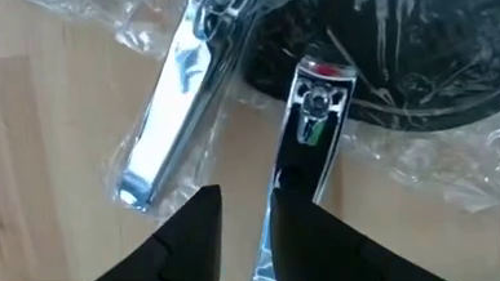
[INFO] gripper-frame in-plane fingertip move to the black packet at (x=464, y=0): 2.0 in right, then 2.0 in up
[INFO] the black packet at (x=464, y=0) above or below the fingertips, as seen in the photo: above
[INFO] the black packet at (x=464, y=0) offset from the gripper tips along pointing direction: 0.3 in
